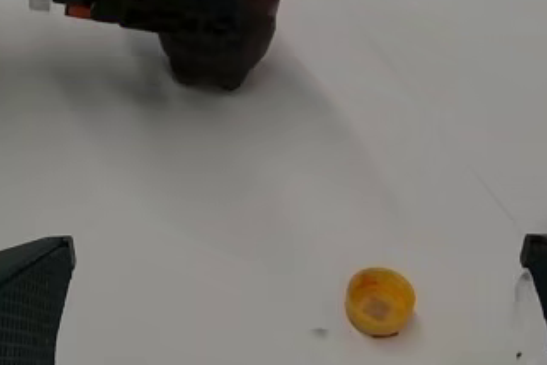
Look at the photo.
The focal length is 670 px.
Is the small yellow cap at (379, 294) narrow enough for the robot's fingers, which open to 0.7 inches? Answer yes or no.

No

Right or left: which way would the small yellow cap at (379, 294) need to move to be horizontally centred in the frame?

left

